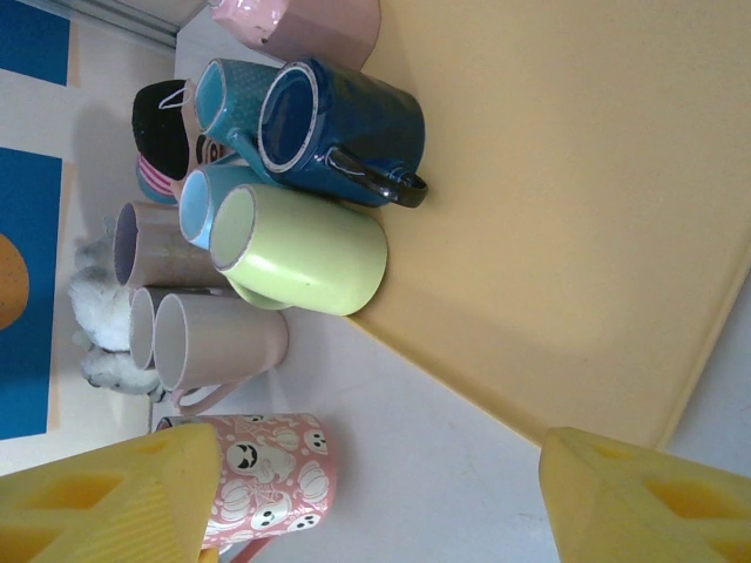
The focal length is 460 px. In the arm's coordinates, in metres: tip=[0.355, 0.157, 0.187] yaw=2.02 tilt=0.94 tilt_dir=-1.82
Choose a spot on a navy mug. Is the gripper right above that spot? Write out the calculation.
Navy mug: at (340, 134)
Where the gripper would land: (647, 378)
Offset right in the image ≈ -0.142 m
Offset up in the image ≈ 0.138 m
Image right, in the arm's axes = (cos(yaw), sin(yaw)) = (cos(2.02), sin(2.02)) = (-0.434, 0.901)
Image up, in the arm's axes = (-sin(yaw), cos(yaw)) = (-0.901, -0.434)
Move = offset right * image right + offset up * image up = -0.142 * (-0.434, 0.901) + 0.138 * (-0.901, -0.434) = (-0.063, -0.188) m
Target = tip + move = (0.355, 0.157) + (-0.063, -0.188) = (0.292, -0.031) m
Distance to move = sqrt((-0.063)^2 + (-0.188)^2) = 0.198 m
Lined up (within 0.02 m)? 0.198 >= 0.02, so no
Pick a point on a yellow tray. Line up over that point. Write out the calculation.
Yellow tray: at (569, 263)
Where the gripper would land: (647, 378)
Offset right in the image ≈ -0.035 m
Offset up in the image ≈ 0.056 m
Image right, in the arm's axes = (cos(yaw), sin(yaw)) = (cos(2.02), sin(2.02)) = (-0.434, 0.901)
Image up, in the arm's axes = (-sin(yaw), cos(yaw)) = (-0.901, -0.434)
Move = offset right * image right + offset up * image up = -0.035 * (-0.434, 0.901) + 0.056 * (-0.901, -0.434) = (-0.035, -0.056) m
Target = tip + move = (0.355, 0.157) + (-0.035, -0.056) = (0.320, 0.101) m
Distance to move = sqrt((-0.035)^2 + (-0.056)^2) = 0.066 m
Lined up already (within 0.02 m)? 0.066 >= 0.02, so no
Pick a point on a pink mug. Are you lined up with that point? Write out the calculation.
Pink mug: at (277, 483)
Where the gripper would land: (647, 378)
Offset right in the image ≈ -0.200 m
Offset up in the image ≈ -0.081 m
Image right, in the arm's axes = (cos(yaw), sin(yaw)) = (cos(2.02), sin(2.02)) = (-0.434, 0.901)
Image up, in the arm's axes = (-sin(yaw), cos(yaw)) = (-0.901, -0.434)
Move = offset right * image right + offset up * image up = -0.200 * (-0.434, 0.901) + (-0.081) * (-0.901, -0.434) = (0.160, -0.145) m
Target = tip + move = (0.355, 0.157) + (0.160, -0.145) = (0.515, 0.012) m
Distance to move = sqrt(0.160^2 + (-0.145)^2) = 0.216 m
Lined up (within 0.02 m)? 0.216 >= 0.02, so no
